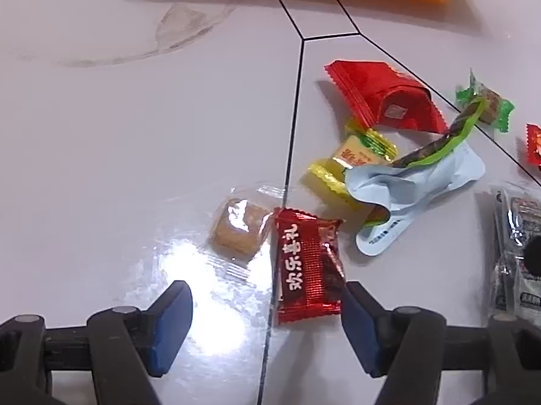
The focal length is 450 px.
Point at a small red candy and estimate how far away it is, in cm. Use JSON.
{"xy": [308, 252], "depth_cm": 19.2}
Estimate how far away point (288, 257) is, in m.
0.19
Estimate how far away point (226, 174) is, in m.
0.22
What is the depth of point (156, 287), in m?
0.18
